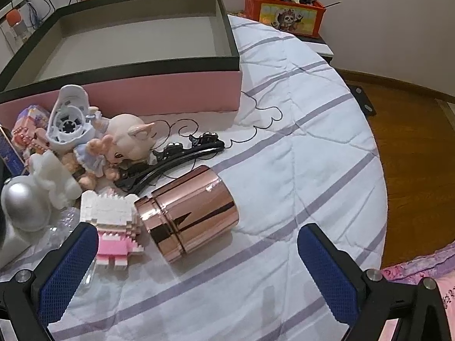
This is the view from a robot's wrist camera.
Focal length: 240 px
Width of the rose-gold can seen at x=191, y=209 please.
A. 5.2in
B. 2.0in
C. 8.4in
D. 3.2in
B. 2.0in
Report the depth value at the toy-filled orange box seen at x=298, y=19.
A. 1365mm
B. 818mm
B. 818mm
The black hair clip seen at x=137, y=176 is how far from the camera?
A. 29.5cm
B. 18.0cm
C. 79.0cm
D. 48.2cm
B. 18.0cm
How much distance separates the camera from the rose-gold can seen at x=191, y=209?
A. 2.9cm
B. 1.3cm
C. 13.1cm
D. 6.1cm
C. 13.1cm
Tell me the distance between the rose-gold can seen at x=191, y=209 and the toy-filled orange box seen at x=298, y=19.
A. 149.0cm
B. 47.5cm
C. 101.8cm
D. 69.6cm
C. 101.8cm
